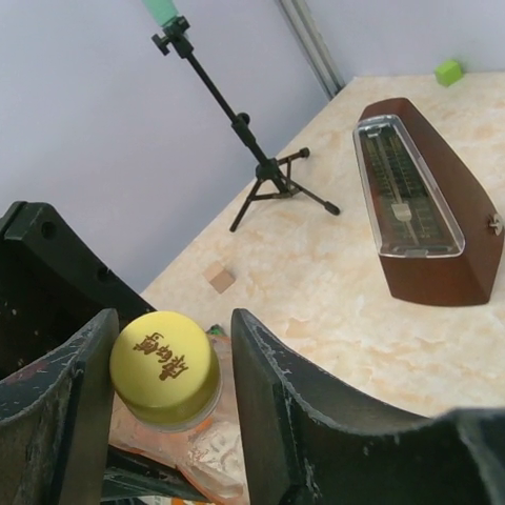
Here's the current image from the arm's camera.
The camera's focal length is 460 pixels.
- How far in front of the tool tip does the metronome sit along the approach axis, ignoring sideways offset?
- 7.7 inches along the approach axis.
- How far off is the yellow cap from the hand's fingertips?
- Roughly 1.1 inches.
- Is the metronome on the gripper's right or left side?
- My answer: right.
